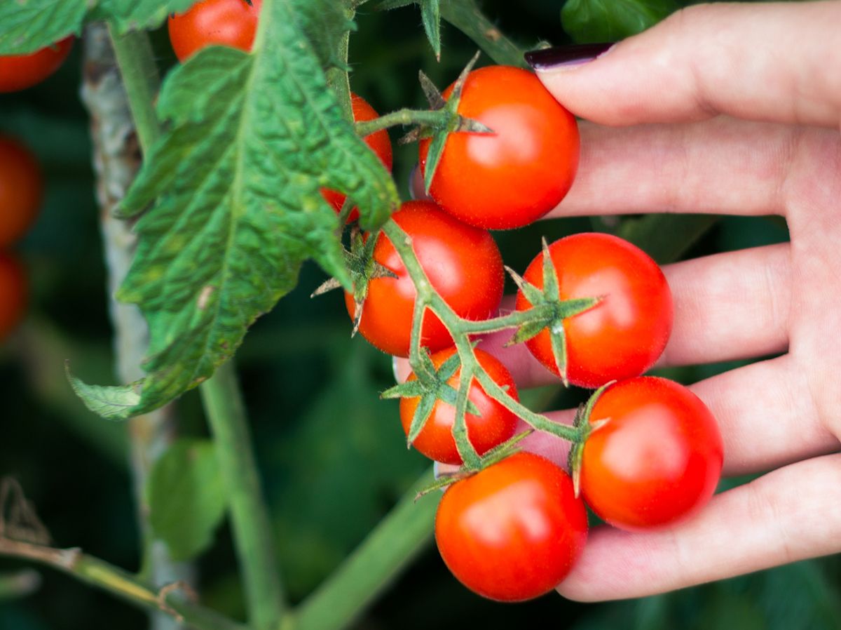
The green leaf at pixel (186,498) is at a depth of 264 mm.
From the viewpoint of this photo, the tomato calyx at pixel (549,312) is 217 mm away.
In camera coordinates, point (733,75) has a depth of 220 mm.
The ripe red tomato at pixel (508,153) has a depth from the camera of 212 mm.
